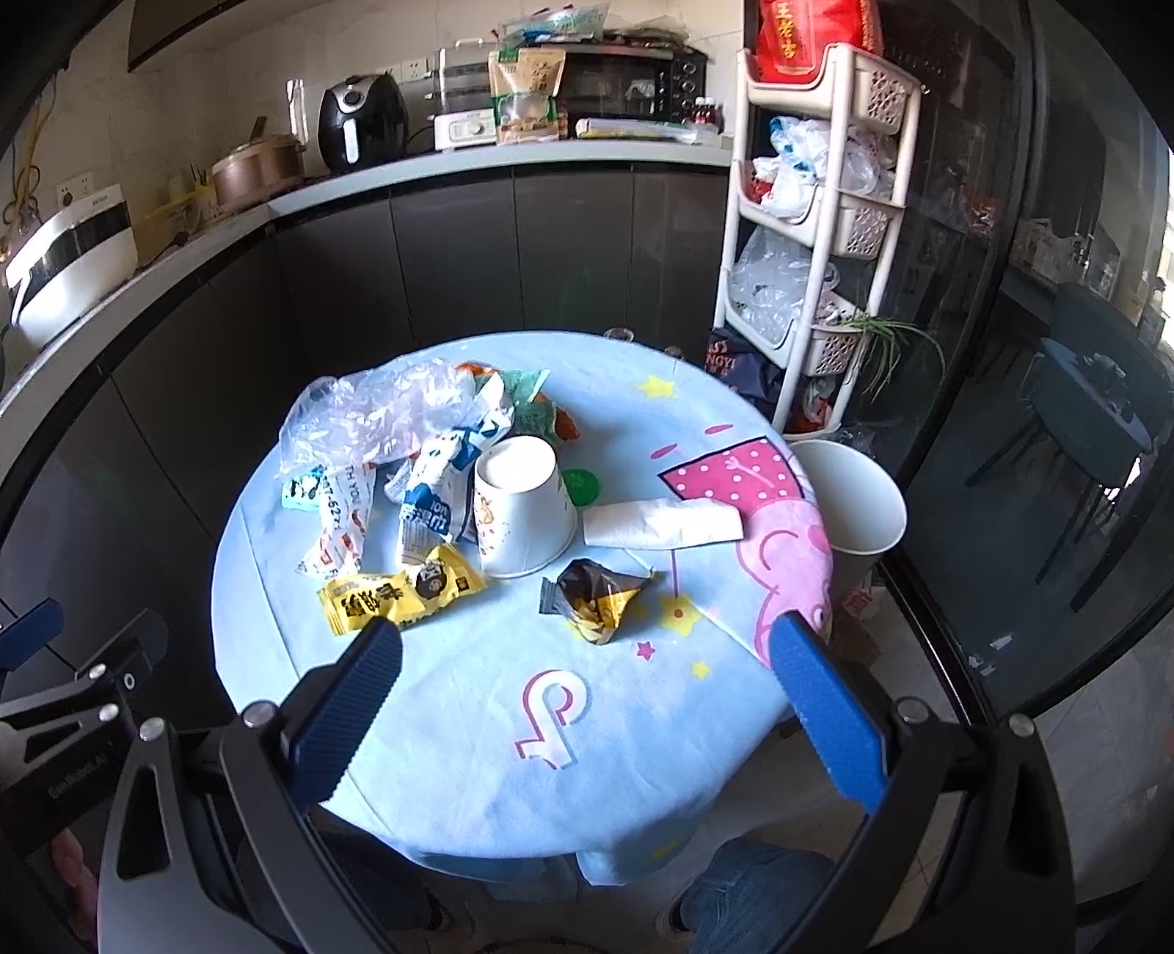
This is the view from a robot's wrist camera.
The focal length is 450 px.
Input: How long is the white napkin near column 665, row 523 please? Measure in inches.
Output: 4.8 in, roughly.
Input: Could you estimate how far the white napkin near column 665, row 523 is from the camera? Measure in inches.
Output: I'd estimate 13.1 in.
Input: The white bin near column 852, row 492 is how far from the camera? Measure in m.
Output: It's about 0.573 m away.
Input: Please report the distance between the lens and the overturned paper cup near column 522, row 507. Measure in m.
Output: That's 0.276 m.
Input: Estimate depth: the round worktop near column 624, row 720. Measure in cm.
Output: Maybe 24.3 cm.
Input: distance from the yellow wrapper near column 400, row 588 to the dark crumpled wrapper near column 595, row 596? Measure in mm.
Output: It's about 127 mm.
